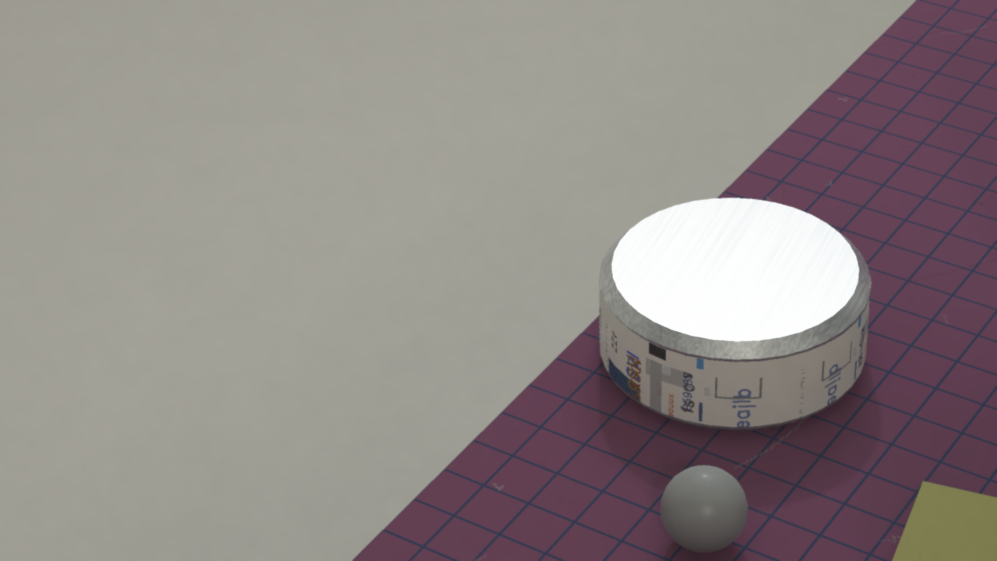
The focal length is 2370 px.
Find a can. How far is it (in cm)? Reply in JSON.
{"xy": [734, 314], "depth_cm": 72.3}
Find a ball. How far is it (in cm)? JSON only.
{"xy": [703, 509], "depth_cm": 67.2}
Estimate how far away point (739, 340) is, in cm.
71.2
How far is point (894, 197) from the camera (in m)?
0.83
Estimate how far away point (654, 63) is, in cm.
218.9
